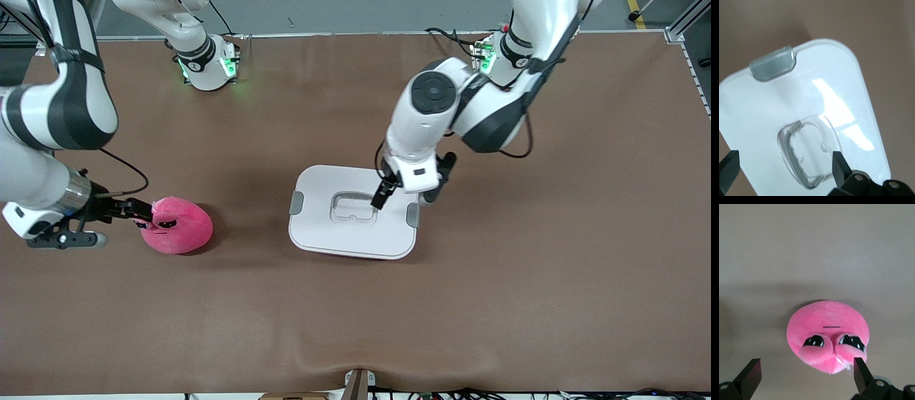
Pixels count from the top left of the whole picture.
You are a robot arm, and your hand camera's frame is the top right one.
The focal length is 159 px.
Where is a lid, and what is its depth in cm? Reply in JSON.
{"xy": [765, 110], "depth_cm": 24.5}
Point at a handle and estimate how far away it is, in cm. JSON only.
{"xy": [793, 154], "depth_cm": 27.0}
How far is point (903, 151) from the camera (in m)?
0.457
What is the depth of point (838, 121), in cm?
26.6
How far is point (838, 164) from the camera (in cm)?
12.8
